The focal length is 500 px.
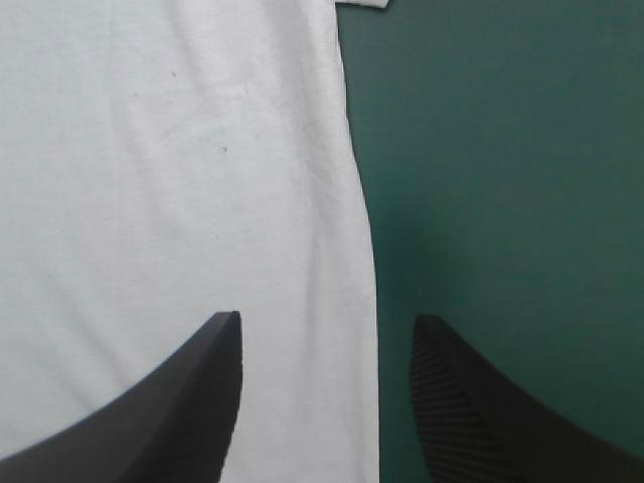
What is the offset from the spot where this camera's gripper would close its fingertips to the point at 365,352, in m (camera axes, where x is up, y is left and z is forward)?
(-0.043, -0.024, 0.156)

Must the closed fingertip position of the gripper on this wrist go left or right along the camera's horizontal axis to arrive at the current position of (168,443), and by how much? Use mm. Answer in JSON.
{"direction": "left", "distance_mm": 22}

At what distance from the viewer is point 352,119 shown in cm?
28.1

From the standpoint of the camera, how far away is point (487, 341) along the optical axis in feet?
0.89

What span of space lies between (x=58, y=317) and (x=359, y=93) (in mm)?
227

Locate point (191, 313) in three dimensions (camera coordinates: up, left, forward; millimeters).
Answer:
(-56, 76, 293)

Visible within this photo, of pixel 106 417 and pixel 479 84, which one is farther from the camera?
pixel 479 84

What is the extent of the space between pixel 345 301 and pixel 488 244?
0.08 meters

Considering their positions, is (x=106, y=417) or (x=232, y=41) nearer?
(x=106, y=417)

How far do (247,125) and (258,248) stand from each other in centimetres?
7.1

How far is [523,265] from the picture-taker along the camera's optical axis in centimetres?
26.8

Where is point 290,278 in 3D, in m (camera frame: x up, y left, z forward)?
(-0.034, 0.017, 0.278)

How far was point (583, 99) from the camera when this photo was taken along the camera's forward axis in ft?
0.86

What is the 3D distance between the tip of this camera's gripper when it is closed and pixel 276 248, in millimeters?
160

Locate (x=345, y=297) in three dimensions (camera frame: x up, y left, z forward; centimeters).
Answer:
(-4.4, -1.4, 27.7)

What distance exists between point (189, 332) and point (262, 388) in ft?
0.18

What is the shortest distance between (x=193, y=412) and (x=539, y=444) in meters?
0.05

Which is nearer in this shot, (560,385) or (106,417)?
(106,417)

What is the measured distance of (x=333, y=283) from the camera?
0.909 ft

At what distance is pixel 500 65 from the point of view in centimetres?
26.8

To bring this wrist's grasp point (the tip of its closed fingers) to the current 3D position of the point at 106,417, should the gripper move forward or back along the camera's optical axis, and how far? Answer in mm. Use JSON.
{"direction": "back", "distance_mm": 47}

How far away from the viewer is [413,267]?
0.28 meters

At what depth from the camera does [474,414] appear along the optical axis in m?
0.08

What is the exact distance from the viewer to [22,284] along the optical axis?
12.22 inches

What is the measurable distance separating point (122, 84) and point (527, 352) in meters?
0.28
